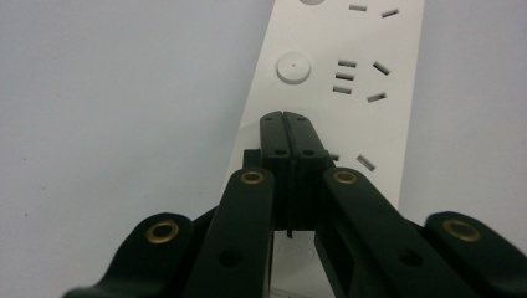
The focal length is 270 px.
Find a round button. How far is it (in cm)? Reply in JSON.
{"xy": [293, 67], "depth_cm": 11.6}
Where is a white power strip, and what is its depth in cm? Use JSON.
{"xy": [347, 93], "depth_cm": 11.3}
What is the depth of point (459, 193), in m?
0.131
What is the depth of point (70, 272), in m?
0.145
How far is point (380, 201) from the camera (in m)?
0.067
